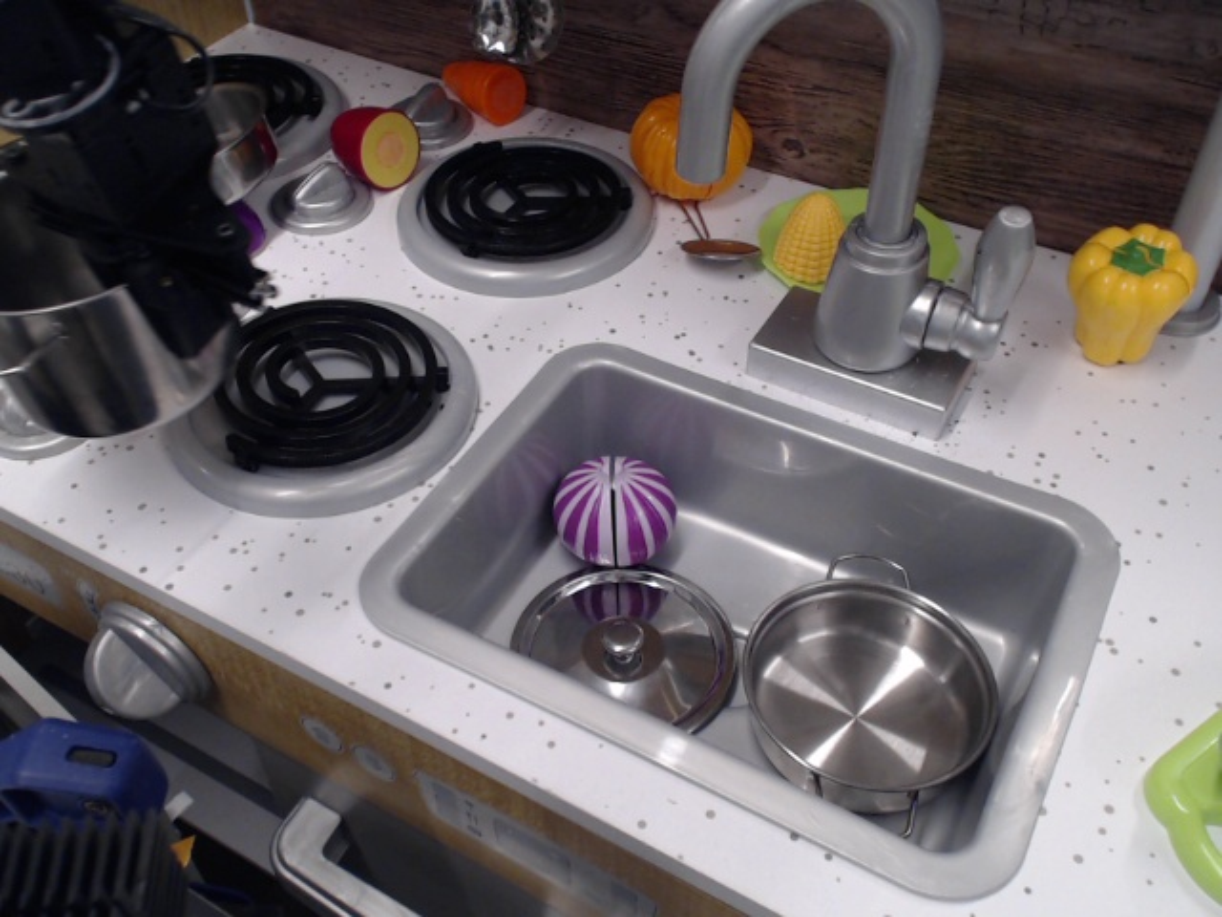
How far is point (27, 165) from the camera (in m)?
0.378
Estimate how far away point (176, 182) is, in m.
0.367
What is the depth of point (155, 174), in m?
0.360
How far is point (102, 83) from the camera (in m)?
0.326
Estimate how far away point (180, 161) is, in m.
0.367
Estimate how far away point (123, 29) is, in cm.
34.2
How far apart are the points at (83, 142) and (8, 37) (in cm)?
3.4
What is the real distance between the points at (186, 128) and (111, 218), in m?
0.037
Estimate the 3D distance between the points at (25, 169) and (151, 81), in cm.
6.5
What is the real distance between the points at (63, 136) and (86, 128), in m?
0.007
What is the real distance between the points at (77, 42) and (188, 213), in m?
0.058
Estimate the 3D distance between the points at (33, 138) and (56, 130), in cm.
2.4
